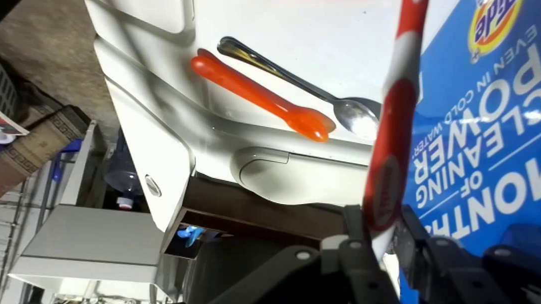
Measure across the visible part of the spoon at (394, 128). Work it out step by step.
True size ≈ 1.2 cm
Edges: (379, 126), (411, 131)
Apparent size = √((411 − 379)² + (131 − 126)²) = 32 px
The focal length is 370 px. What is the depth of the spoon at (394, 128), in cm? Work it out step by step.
Depth = focal length × true size / apparent size = 370 × 1.2 / 32 = 13.9 cm
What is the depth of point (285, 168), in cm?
47.6
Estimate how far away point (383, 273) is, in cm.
10.4
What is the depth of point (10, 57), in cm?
154.9
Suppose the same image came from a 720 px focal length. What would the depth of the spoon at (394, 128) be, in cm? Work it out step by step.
Depth = focal length × true size / apparent size = 720 × 1.2 / 32 = 27.0 cm
